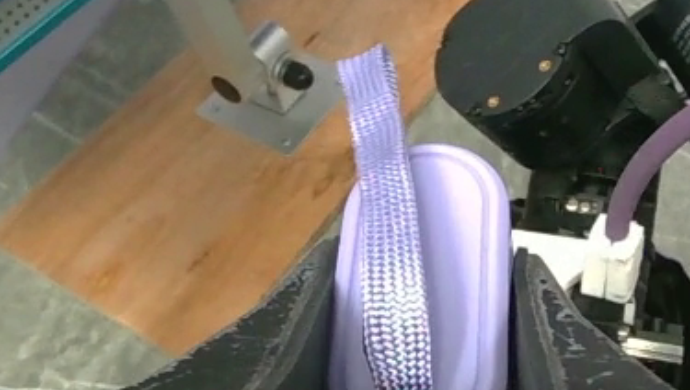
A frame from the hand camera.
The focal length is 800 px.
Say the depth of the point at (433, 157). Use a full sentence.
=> The estimated depth of the point at (433, 157) from the camera is 132 mm.
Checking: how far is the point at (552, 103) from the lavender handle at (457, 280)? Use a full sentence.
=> Going straight from the point at (552, 103) to the lavender handle at (457, 280) covers 165 mm.
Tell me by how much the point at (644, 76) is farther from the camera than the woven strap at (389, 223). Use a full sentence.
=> The point at (644, 76) is farther from the camera than the woven strap at (389, 223) by 166 mm.
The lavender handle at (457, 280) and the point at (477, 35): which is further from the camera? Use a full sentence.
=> Looking at the lavender handle at (457, 280) and the point at (477, 35), the one further back is the point at (477, 35).
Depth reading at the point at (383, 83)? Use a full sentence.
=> The photo places the point at (383, 83) at a depth of 140 mm.
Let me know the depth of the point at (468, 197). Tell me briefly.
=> The point at (468, 197) sits 128 mm from the camera.
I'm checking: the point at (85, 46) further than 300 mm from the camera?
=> Yes.
